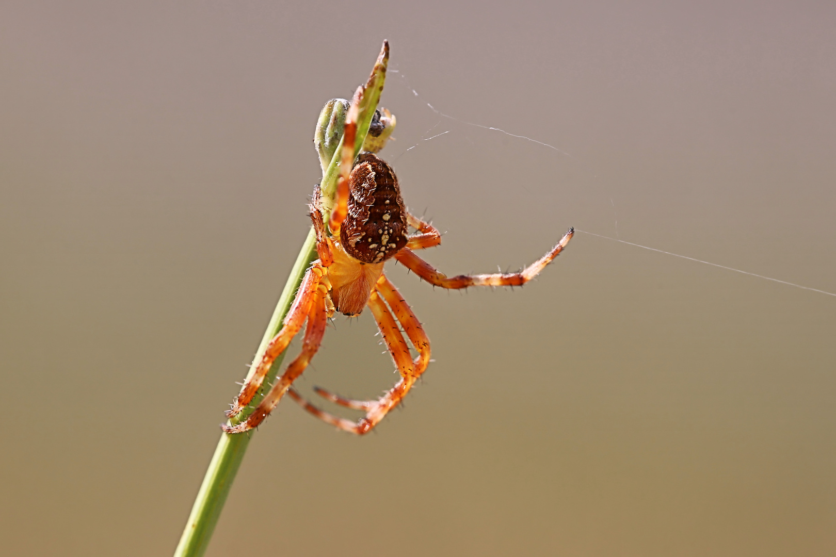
width of the spider seen at (362,283) in scene (mm): 14
estimated depth of the spider seen at (362,283) (mm): 54
